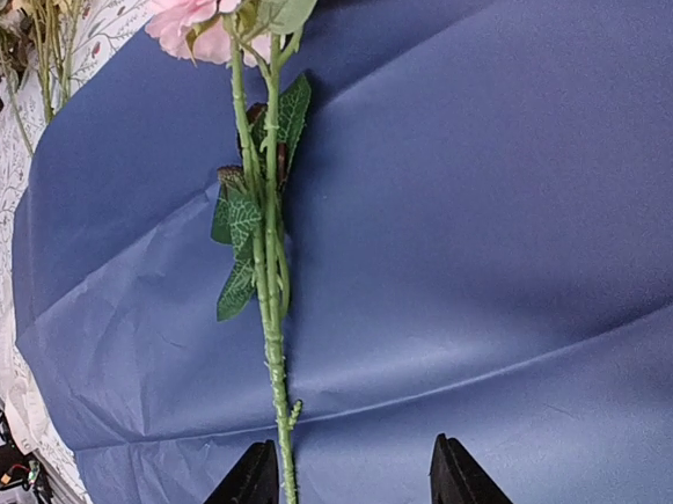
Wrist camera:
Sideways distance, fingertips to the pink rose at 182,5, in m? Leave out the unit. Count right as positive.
-0.067
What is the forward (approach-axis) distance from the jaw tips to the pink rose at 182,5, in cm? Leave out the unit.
9.5
